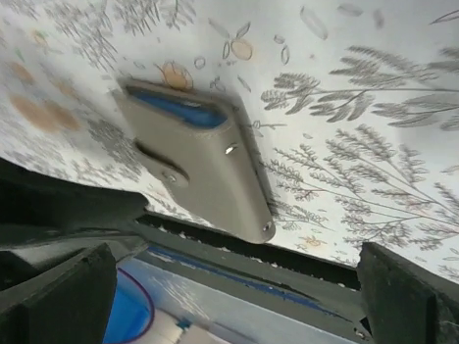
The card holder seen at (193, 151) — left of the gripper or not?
yep
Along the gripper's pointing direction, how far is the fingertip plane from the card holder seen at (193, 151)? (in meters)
about 0.070 meters
